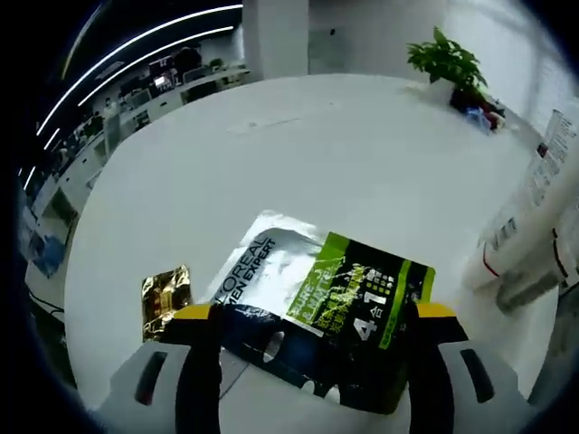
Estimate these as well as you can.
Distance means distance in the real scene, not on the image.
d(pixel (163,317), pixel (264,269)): 10.1 cm
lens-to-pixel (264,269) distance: 13.9 cm
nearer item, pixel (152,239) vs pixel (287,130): pixel (152,239)
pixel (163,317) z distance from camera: 10.8 cm
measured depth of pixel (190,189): 20.3 cm
